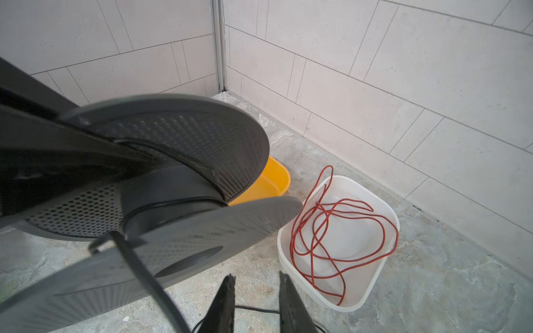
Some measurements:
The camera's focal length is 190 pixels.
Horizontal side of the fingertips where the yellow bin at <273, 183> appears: right
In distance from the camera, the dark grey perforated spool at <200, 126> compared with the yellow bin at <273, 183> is closer.
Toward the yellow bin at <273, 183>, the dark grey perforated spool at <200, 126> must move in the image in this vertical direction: down.
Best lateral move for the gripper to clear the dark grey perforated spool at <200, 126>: right.
